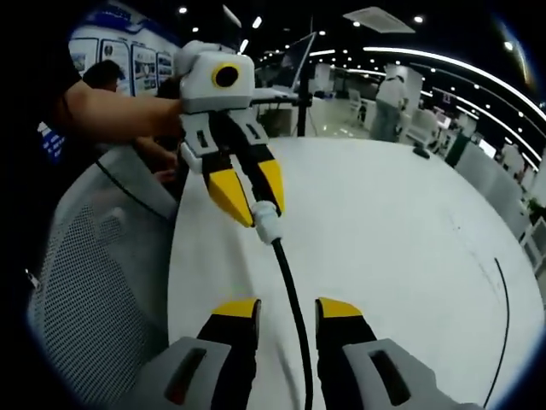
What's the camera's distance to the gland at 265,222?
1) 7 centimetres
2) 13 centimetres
2
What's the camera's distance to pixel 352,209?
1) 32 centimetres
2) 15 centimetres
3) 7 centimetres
1
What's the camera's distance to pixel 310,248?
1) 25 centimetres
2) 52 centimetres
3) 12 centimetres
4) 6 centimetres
1
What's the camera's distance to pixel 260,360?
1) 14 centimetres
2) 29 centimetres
1
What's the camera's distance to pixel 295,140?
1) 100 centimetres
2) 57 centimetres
2
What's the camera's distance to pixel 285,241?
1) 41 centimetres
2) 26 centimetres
2
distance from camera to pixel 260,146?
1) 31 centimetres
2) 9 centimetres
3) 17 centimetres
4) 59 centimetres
3
